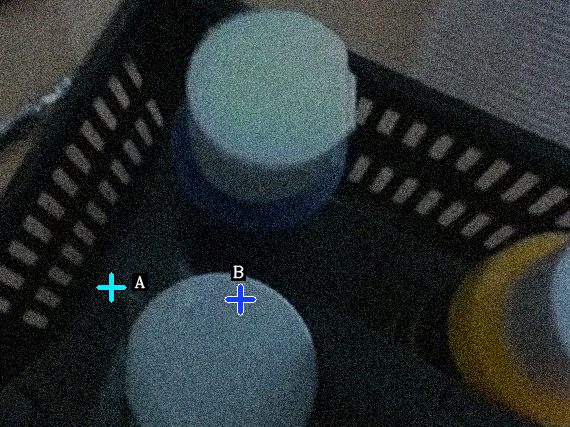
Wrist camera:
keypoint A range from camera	0.190 meters
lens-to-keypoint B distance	0.090 meters
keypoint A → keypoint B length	0.110 meters
